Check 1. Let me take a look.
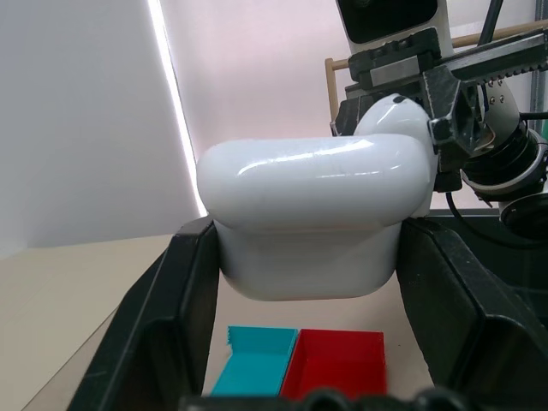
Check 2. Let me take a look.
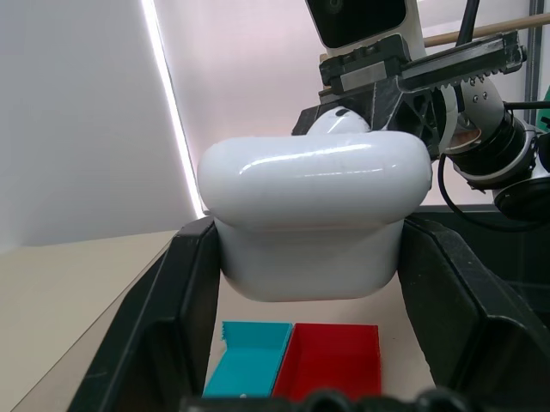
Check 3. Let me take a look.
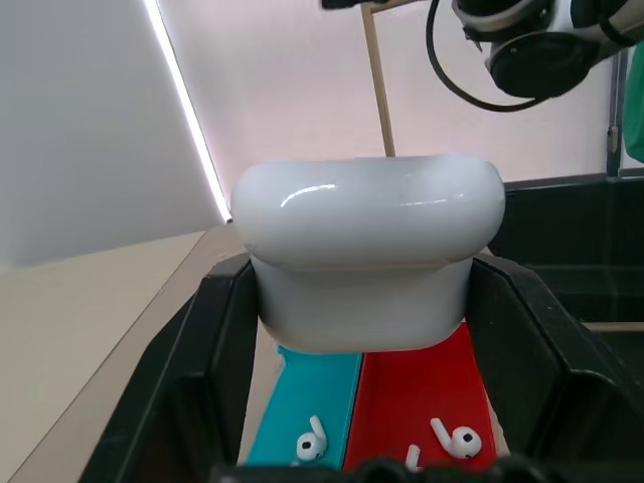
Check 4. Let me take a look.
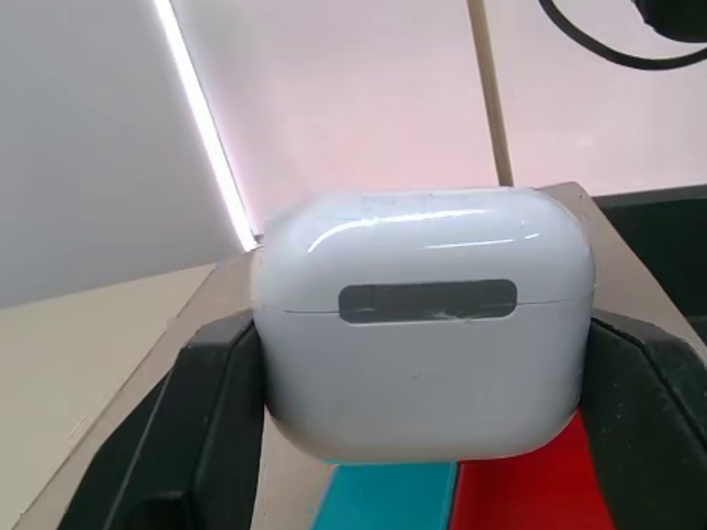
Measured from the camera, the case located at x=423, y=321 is 86 mm away.
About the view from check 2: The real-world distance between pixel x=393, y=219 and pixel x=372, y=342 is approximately 243 mm.
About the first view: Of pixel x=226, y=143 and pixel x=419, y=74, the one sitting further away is pixel x=419, y=74.
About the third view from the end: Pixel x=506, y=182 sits 283 mm from the camera.
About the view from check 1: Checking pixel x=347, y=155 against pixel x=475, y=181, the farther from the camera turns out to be pixel x=475, y=181.
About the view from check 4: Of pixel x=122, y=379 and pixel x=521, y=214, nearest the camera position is pixel x=521, y=214.
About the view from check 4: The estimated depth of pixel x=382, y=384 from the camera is 89 mm.
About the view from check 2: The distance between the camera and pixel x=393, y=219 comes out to 74 mm.
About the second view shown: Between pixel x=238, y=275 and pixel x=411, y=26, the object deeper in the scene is pixel x=411, y=26.
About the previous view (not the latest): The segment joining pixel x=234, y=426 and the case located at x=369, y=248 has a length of 41 mm.
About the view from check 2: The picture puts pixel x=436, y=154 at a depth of 141 mm.
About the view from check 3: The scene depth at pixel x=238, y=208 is 76 mm.
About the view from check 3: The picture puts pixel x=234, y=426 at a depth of 72 mm.
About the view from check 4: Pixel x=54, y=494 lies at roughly 350 mm from the camera.
